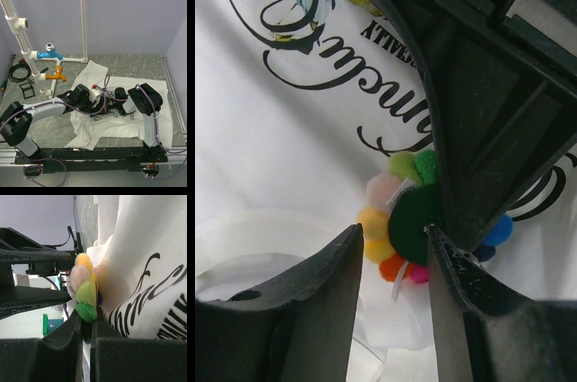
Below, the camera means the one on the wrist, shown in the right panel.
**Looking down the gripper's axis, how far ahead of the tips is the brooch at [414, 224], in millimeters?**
6 millimeters

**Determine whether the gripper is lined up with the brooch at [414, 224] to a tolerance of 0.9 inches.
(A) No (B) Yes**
(B) Yes

